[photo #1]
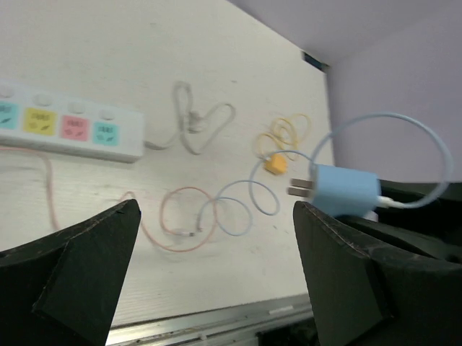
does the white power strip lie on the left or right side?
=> Left
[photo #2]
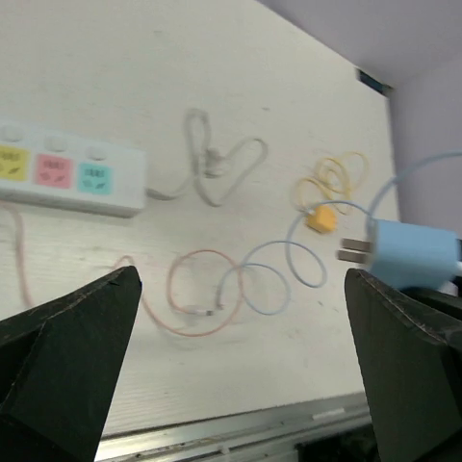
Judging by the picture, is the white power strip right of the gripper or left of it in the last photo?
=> Left
